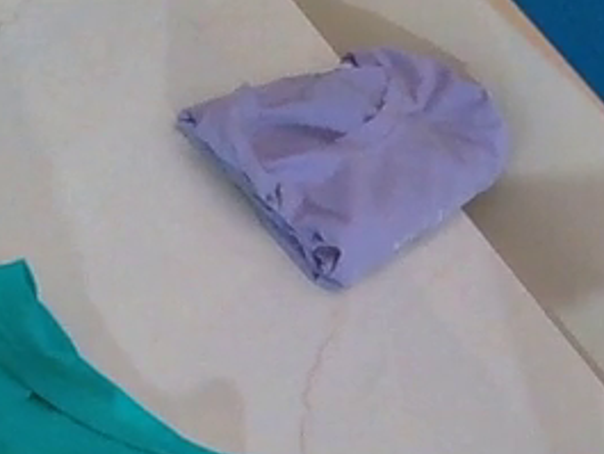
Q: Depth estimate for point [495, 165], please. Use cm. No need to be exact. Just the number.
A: 71
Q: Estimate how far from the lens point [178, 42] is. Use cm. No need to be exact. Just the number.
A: 67
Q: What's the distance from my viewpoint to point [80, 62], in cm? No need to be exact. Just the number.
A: 60
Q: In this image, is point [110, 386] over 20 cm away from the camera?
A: yes
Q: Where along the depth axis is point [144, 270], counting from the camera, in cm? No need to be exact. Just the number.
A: 51
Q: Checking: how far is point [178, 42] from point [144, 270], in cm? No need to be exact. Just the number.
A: 22
